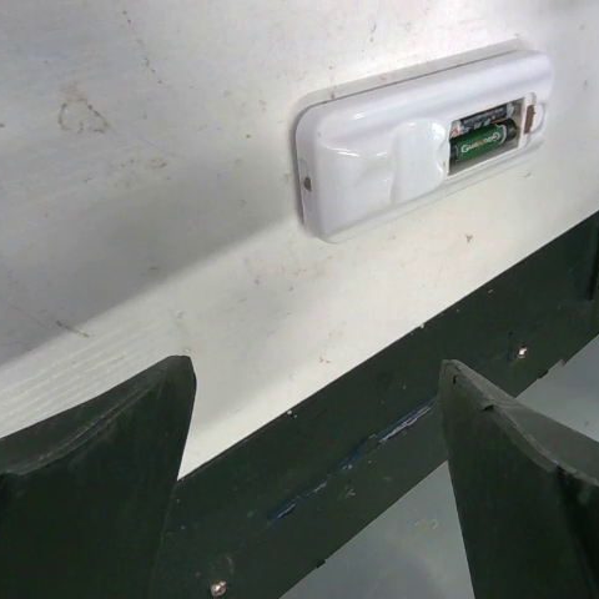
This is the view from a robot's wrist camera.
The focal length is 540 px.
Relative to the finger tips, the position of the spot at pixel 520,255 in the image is higher.
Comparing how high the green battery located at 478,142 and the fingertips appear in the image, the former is higher.
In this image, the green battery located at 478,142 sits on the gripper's right.
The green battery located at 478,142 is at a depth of 22.1 cm.
